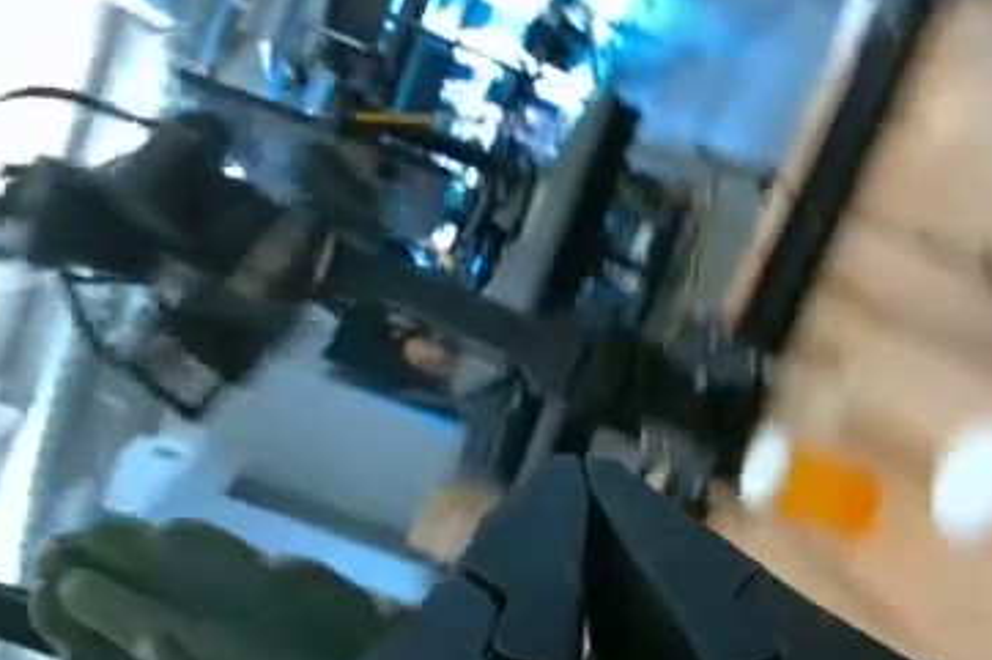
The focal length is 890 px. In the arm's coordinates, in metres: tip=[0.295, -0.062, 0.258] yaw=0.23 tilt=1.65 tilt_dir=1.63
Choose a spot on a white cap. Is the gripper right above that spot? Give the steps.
White cap: at (982, 466)
Going straight down, the gripper lands: right of the image
Error right in the image ≈ 0.012 m (measured parallel to the ground, though from here the point appears left of the landing spot)
Error up in the image ≈ 0.220 m
Image right, in the arm's axes = (cos(yaw), sin(yaw)) = (cos(0.23), sin(0.23)) = (0.974, 0.228)
Image up, in the arm's axes = (-sin(yaw), cos(yaw)) = (-0.228, 0.974)
Move = error right × image right + error up × image up = 0.012 × (0.974, 0.228) + 0.220 × (-0.228, 0.974) = (-0.038, 0.217) m
Goal = tip + move = (0.295, -0.062) + (-0.038, 0.217) = (0.257, 0.155) m
Length of the move = √((-0.038)² + 0.217²) = 0.220 m
Lined up (within 0.02 m)? 0.220 ≥ 0.02, so no
